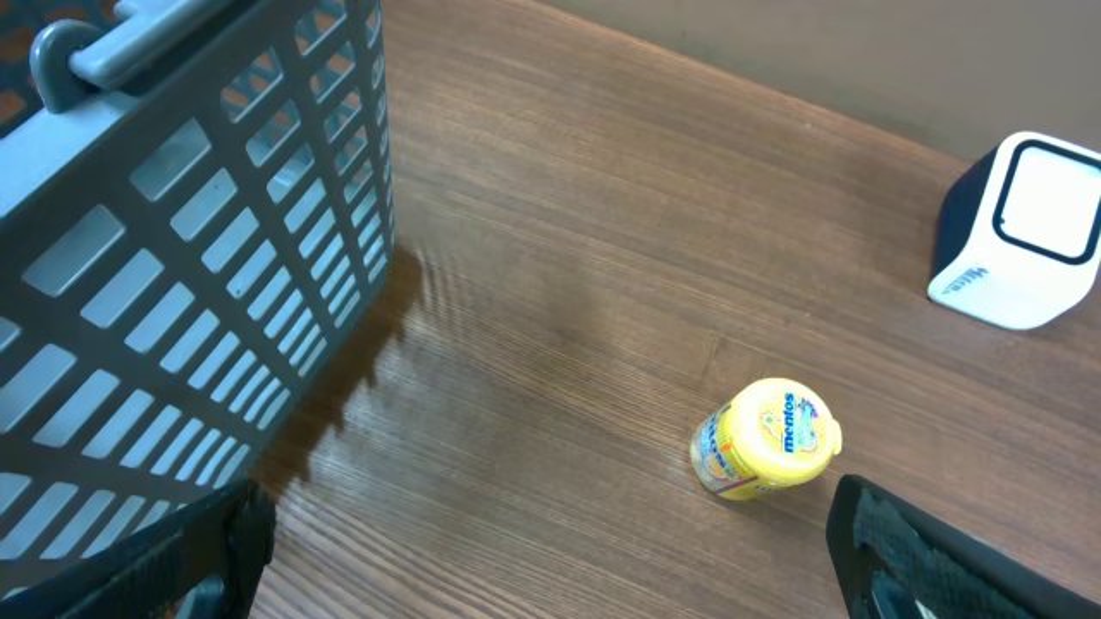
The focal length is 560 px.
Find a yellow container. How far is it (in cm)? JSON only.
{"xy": [766, 444], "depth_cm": 29.0}
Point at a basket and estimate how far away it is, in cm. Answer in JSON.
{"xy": [196, 196], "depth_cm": 18.0}
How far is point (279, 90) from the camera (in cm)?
19.2
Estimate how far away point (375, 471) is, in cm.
35.6
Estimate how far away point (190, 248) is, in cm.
18.9
